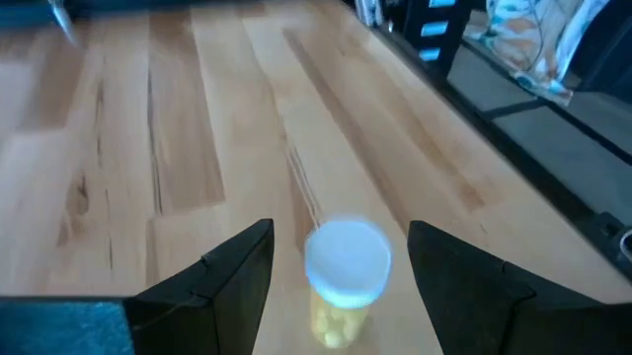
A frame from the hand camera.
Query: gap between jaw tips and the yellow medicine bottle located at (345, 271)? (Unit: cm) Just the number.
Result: 1.7
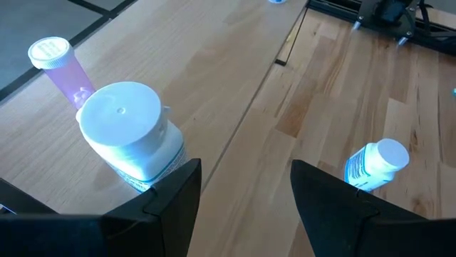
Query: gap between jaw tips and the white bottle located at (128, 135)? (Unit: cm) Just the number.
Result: 5.9
